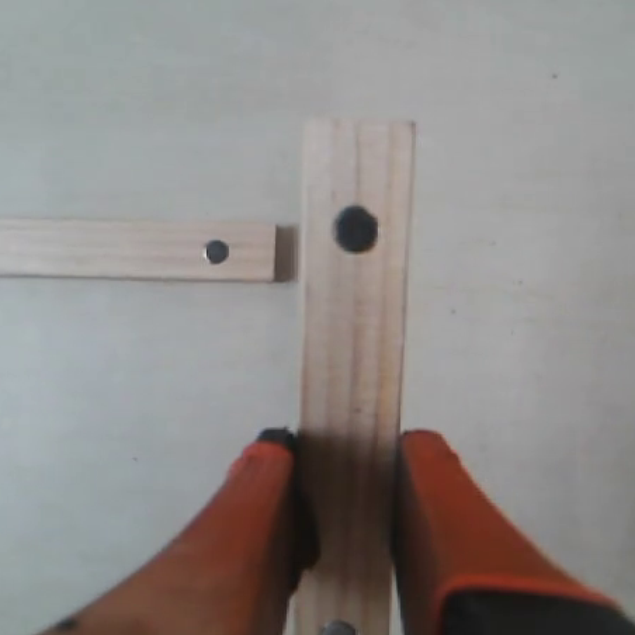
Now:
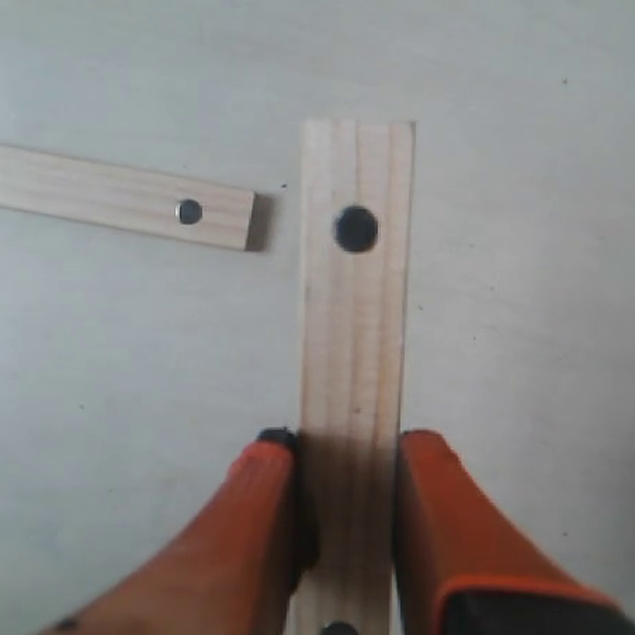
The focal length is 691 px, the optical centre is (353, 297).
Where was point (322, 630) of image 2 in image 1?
on the gripper
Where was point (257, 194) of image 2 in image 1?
[279, 226]
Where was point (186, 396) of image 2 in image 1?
[233, 434]
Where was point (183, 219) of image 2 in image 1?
[211, 260]
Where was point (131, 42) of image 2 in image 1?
[144, 110]
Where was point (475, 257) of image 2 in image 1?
[495, 256]
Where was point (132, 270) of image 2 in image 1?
[168, 318]
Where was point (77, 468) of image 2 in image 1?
[135, 521]
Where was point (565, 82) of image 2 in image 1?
[552, 80]
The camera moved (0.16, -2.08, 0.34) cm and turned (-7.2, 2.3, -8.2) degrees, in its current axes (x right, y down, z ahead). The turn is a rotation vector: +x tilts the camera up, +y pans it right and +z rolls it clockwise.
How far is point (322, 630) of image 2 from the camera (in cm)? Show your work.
In image 1: it moves with the camera, so can't triangulate
Depth by eye ≈ 6.3 cm
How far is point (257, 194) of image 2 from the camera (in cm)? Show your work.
In image 1: (279, 226)
Lens distortion: small
Without the rotation = (279, 226) rotated by (7.2, -2.3, 8.2) degrees = (266, 124)
Parallax in y = 124 - 194 = -70 px
Pixels from centre = 124 - 297 = -173 px
Depth = (focal length * move down - pixels from centre * move ahead) / parallax = (691 * (-2.08) - (-173) * 0.34) / (-70) = (-1437.28 - (-58.82)) / (-70) = -1378.46 / (-70) = 19.7 cm
